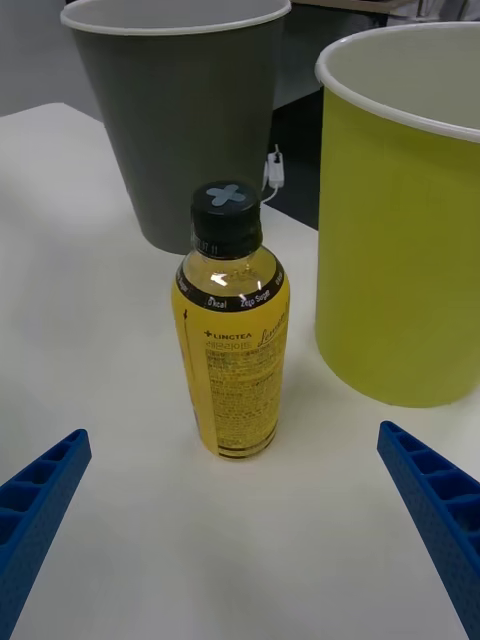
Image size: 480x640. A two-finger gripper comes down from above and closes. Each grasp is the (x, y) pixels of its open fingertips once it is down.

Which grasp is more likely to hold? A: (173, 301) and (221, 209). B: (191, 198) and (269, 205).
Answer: A

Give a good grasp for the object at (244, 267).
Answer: [[156, 267], [301, 261]]

